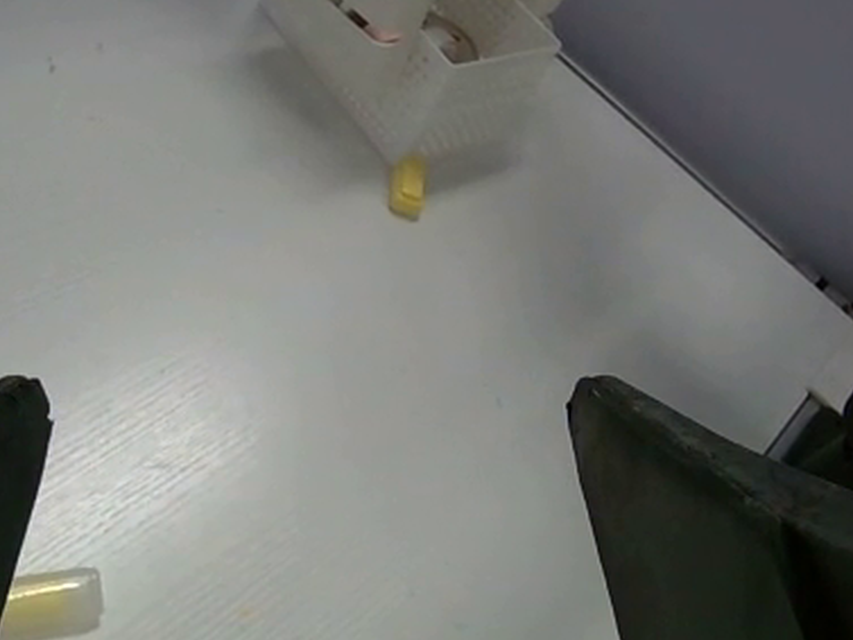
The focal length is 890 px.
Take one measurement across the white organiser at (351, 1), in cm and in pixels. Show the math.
Real span ≈ 20.6 cm
Edges: (281, 30), (552, 7)
Span in the image = √((552 - 281)² + (30 - 7)²) = 272 px
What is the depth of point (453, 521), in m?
0.490
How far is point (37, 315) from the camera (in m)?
0.477
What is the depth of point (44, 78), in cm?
58.6
